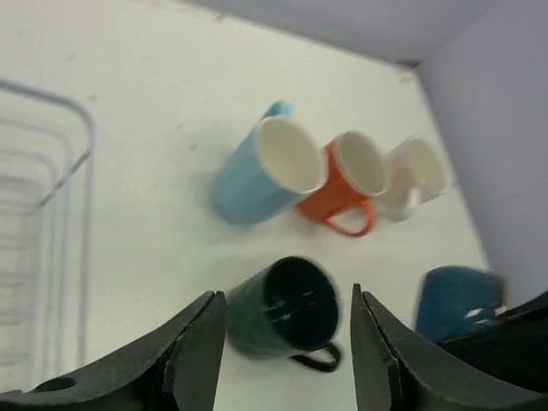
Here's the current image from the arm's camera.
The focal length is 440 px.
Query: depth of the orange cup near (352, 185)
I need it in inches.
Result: 18.6 in.
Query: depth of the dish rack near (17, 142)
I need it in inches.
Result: 14.7 in.
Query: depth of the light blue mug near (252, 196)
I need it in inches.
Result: 16.5 in.
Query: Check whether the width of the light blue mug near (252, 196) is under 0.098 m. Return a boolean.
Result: True
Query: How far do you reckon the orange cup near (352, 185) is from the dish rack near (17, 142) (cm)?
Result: 31.5 cm.
